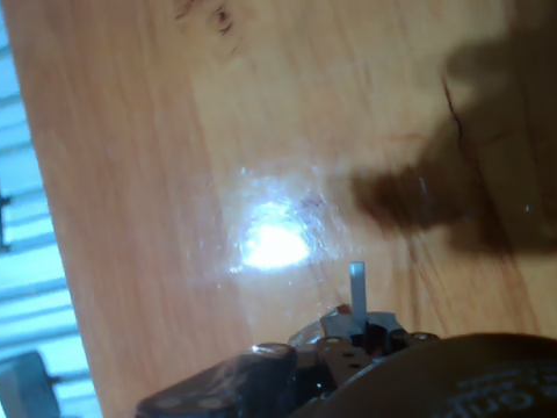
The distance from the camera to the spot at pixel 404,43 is 45.5 centimetres.
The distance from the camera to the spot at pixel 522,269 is 45.7 centimetres.
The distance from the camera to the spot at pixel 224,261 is 48.7 centimetres.
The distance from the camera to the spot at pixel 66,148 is 49.8 centimetres.
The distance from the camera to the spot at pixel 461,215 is 46.0 centimetres.
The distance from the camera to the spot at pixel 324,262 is 47.6 centimetres.
